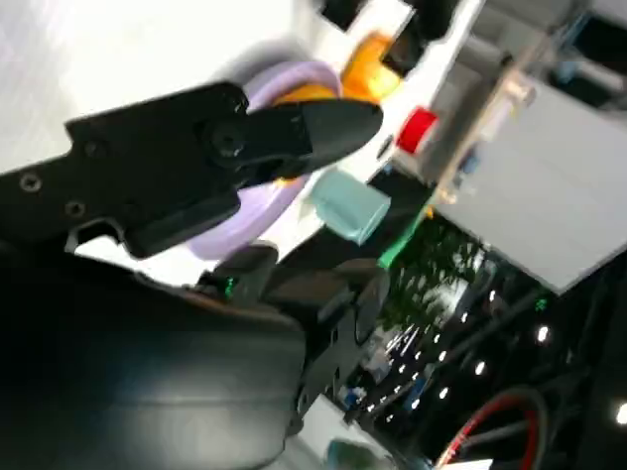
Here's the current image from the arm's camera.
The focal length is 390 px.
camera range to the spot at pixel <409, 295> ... 4.37 m
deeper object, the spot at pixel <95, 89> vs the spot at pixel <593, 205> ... the spot at pixel <593, 205>
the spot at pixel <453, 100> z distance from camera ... 1.93 m
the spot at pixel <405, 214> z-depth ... 1.16 m
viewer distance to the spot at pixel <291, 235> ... 0.61 m
